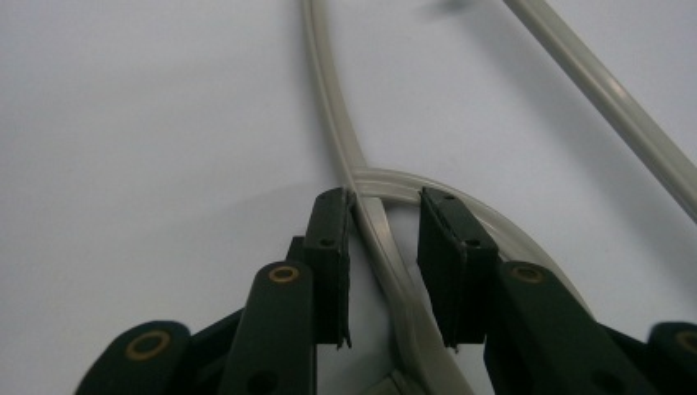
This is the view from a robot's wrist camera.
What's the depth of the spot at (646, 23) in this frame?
The spot at (646, 23) is at a depth of 15 centimeters.
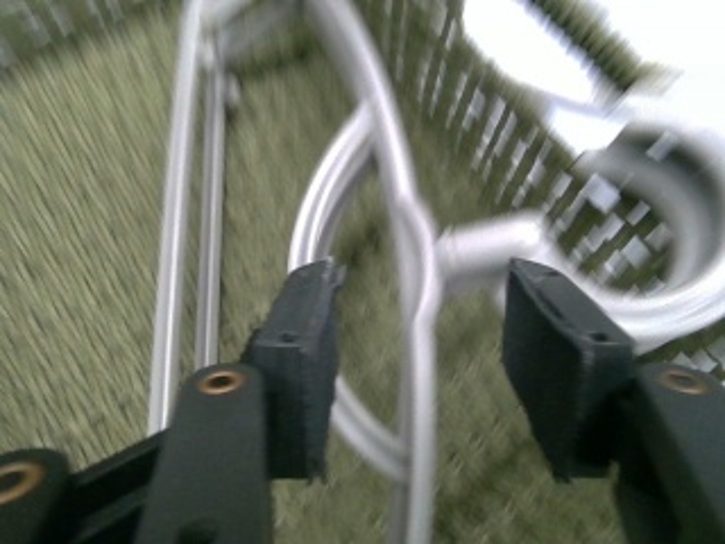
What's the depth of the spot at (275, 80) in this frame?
The spot at (275, 80) is at a depth of 26 centimeters.
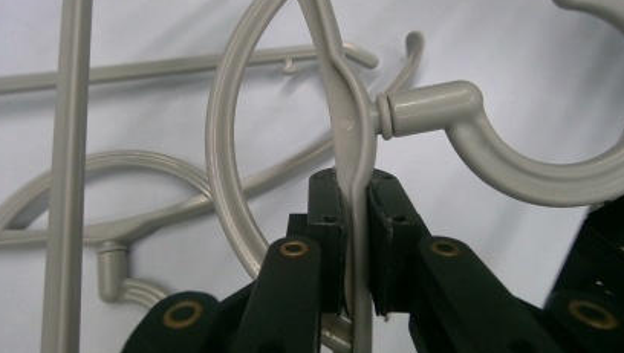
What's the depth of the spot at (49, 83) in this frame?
The spot at (49, 83) is at a depth of 20 centimeters.
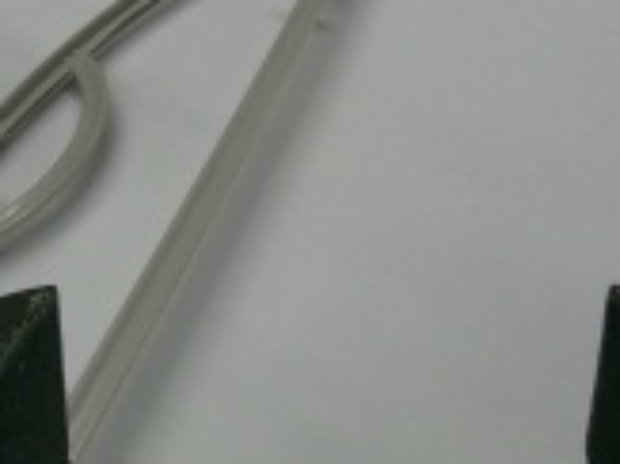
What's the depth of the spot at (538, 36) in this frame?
The spot at (538, 36) is at a depth of 32 centimeters.
